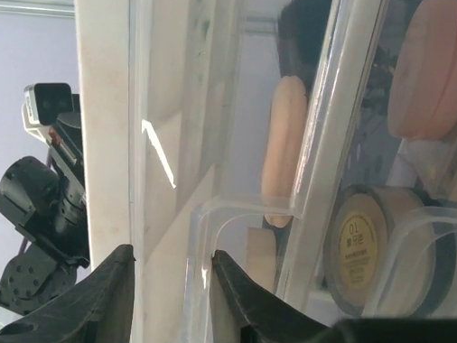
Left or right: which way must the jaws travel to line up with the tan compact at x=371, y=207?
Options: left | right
right
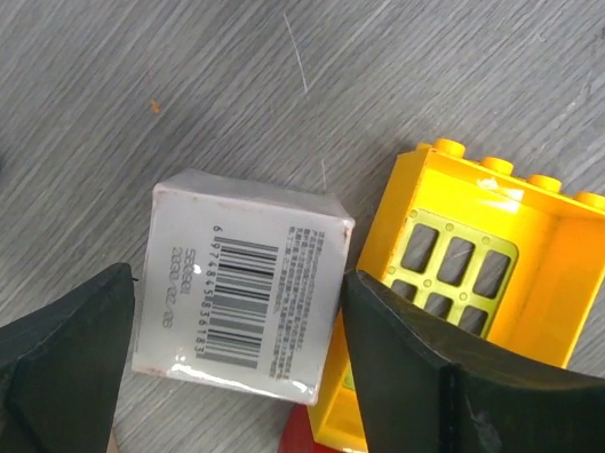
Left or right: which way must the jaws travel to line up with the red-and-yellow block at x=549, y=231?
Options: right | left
right
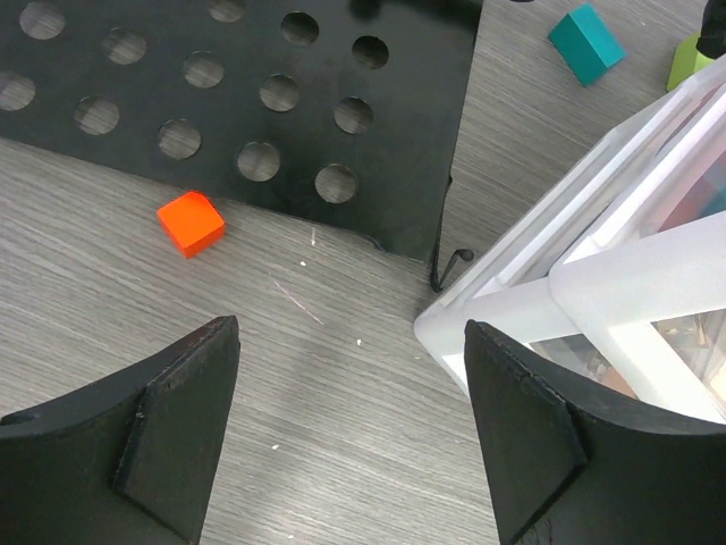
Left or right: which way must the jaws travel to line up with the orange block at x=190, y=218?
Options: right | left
left
